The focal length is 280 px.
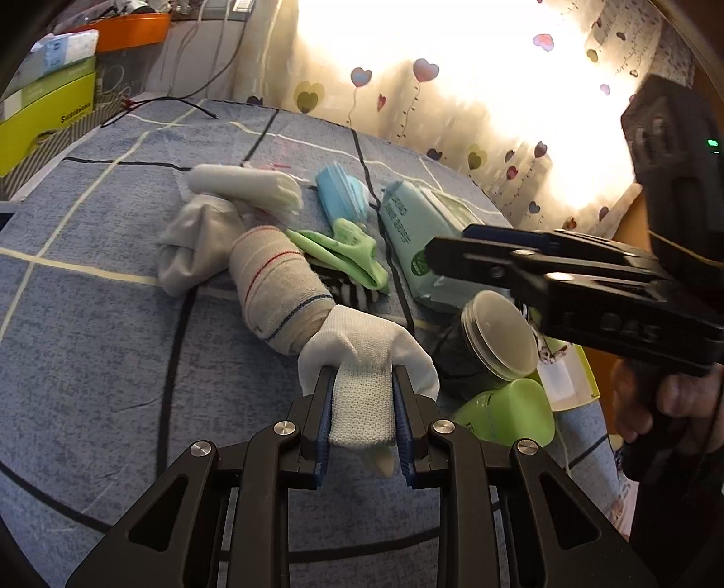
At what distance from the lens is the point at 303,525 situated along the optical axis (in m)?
0.106

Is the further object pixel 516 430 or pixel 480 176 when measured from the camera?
pixel 480 176

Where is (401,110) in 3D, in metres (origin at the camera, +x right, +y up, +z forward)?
(0.103, 0.476, 0.561)

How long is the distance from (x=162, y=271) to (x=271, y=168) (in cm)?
20.0

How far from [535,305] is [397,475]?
0.125 metres

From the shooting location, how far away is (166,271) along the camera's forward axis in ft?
0.456

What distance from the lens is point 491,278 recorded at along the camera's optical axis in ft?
0.335

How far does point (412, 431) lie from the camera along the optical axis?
0.077m

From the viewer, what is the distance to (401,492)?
135 mm

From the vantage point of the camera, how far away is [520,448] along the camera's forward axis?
0.209 feet

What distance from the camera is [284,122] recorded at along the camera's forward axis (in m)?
0.395

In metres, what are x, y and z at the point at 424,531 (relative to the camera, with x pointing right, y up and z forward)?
(0.039, -0.136, 0.122)

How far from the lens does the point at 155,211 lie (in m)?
0.182

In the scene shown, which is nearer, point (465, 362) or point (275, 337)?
point (275, 337)

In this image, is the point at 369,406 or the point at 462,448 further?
the point at 369,406

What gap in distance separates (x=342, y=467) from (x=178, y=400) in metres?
0.096

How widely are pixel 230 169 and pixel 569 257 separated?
0.238 m
